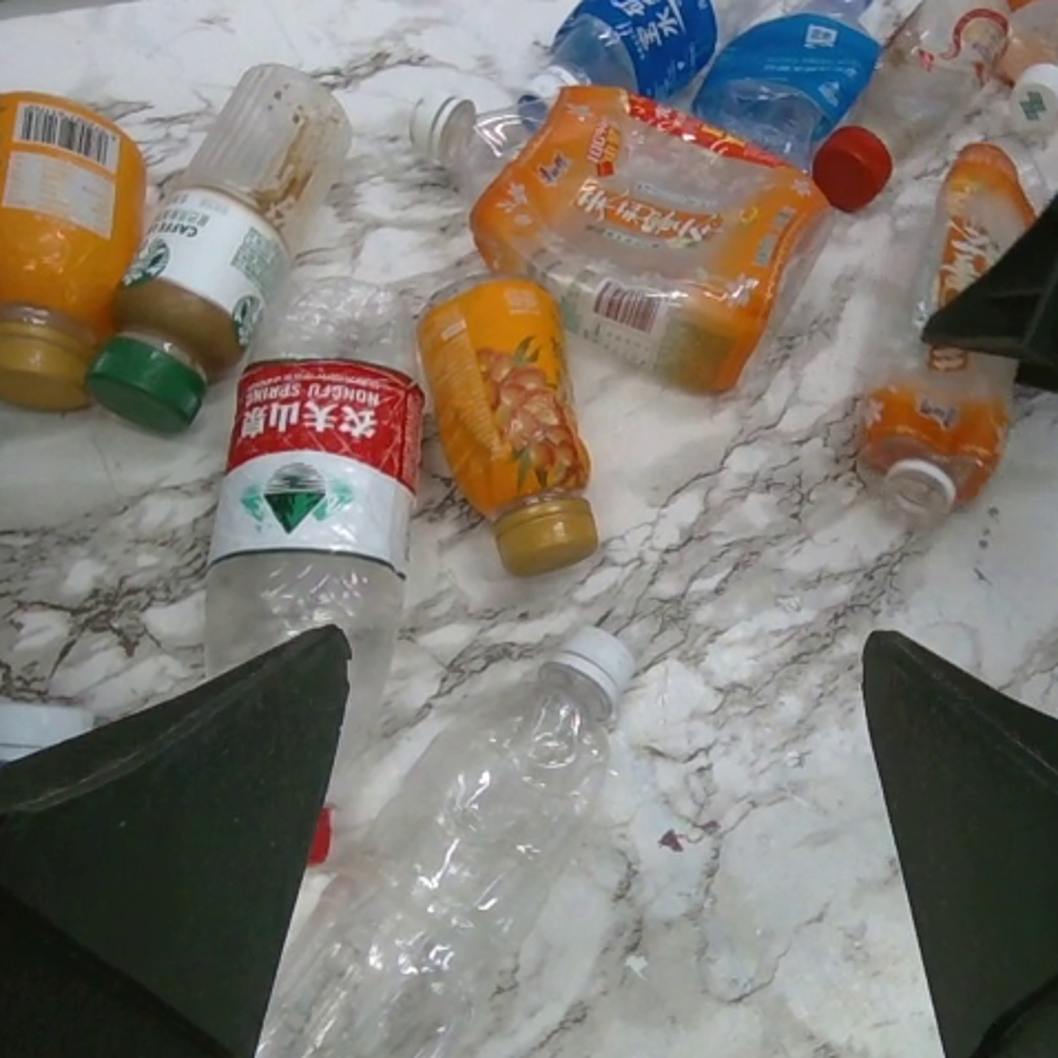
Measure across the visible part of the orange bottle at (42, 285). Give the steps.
Actual span ≈ 12.3 cm
Endpoints: (28, 405), (64, 100)
Span in the image = √((64 - 28)² + (405 - 100)²) = 307 px
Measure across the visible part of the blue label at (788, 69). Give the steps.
Actual span ≈ 7.9 cm
Endpoints: (721, 55), (864, 86)
Span in the image = √((864 - 721)² + (86 - 55)²) = 146 px
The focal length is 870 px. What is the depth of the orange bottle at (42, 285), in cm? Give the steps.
Depth = focal length × actual span / span in the image = 870 × 12.3 / 307 = 34.9 cm
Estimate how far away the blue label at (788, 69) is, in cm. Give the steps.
Depth = focal length × actual span / span in the image = 870 × 7.9 / 146 = 47.1 cm
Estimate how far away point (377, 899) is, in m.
0.311
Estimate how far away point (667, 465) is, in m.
0.402
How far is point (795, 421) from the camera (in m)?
0.424
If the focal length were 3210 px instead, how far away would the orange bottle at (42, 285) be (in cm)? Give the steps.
Depth = focal length × actual span / span in the image = 3210 × 12.3 / 307 = 128.6 cm
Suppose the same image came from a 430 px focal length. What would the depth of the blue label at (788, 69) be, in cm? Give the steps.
Depth = focal length × actual span / span in the image = 430 × 7.9 / 146 = 23.3 cm
